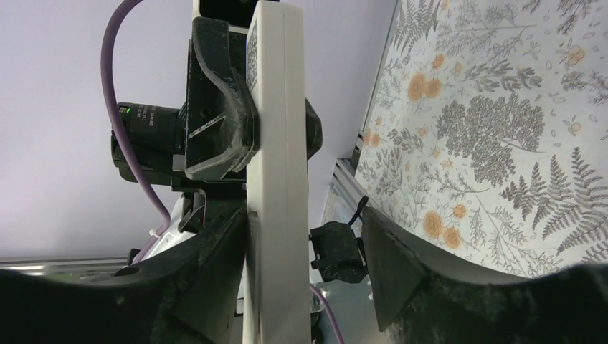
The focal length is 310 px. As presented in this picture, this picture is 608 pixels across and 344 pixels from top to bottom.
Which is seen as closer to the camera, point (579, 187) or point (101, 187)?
point (579, 187)

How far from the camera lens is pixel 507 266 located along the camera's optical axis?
338 mm

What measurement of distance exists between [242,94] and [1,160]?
727mm

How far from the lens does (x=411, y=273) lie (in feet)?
0.263

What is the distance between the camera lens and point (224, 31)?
7.48 inches

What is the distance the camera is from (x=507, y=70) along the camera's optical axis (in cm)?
34.8

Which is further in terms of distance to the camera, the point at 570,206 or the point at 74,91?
the point at 74,91

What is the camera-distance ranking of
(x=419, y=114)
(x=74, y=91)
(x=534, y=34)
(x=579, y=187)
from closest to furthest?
(x=579, y=187) → (x=534, y=34) → (x=419, y=114) → (x=74, y=91)

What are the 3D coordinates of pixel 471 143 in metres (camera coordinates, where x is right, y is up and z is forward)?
(0.209, 0.041, 0.392)

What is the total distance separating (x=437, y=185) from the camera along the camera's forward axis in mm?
446

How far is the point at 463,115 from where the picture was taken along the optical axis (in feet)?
1.332

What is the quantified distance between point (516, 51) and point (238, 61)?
1.038 feet

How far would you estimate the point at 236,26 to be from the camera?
227 mm

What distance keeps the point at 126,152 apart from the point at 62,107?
0.486m

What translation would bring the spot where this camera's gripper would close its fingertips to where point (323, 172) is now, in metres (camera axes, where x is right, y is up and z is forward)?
(0.044, 0.026, 0.654)

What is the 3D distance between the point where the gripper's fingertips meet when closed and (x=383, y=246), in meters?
0.049

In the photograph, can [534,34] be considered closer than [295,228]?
No

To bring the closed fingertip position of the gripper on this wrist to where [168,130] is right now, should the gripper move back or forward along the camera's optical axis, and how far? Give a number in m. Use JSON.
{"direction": "forward", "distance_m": 0.103}

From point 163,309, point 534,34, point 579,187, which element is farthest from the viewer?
point 534,34

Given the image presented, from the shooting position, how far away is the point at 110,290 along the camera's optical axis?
0.153 ft

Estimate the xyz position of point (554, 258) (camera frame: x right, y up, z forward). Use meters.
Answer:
(0.237, -0.079, 0.293)

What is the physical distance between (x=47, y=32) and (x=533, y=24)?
0.711 metres

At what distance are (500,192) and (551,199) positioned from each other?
0.184 ft

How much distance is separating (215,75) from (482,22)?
0.377 meters

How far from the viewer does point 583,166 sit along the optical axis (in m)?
0.275

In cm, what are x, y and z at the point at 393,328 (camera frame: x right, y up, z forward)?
(2.8, -4.8, 9.7)

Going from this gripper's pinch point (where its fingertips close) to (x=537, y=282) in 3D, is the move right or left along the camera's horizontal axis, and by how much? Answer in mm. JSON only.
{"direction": "right", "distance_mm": 32}
